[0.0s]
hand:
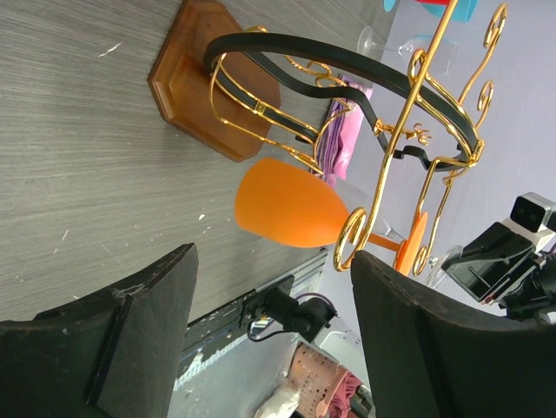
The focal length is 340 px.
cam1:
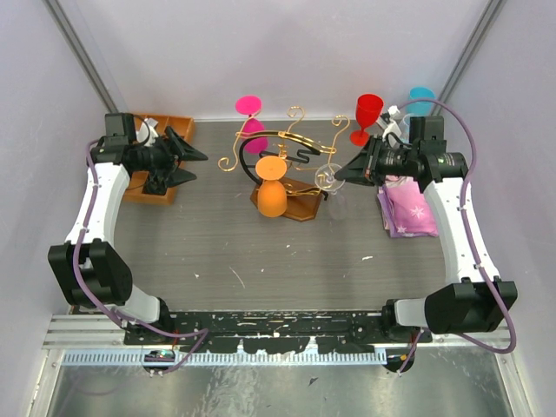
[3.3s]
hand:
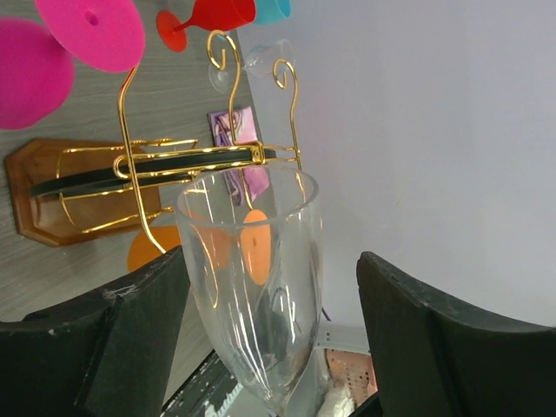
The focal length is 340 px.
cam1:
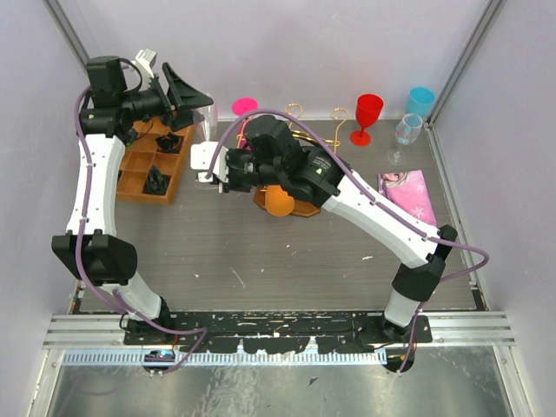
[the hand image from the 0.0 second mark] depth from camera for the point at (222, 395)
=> 76.7 centimeters
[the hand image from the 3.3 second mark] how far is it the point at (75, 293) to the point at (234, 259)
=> 43.6 centimeters
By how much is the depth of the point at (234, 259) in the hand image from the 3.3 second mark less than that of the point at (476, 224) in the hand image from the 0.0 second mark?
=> 68.9 centimeters
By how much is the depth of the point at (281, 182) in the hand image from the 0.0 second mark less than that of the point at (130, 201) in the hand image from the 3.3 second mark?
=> 21.2 centimeters
